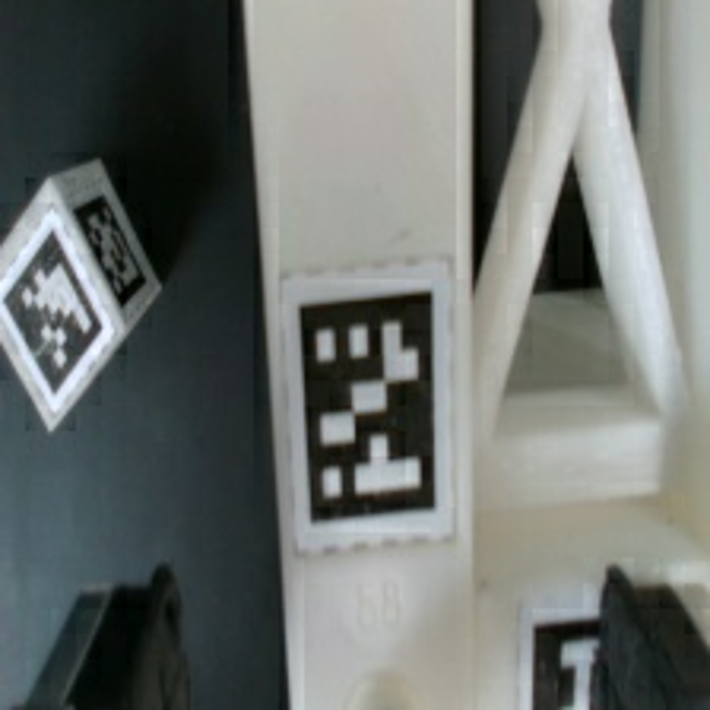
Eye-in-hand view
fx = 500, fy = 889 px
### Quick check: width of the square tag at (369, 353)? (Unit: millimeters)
25mm.

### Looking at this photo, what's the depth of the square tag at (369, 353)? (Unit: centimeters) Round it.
8cm.

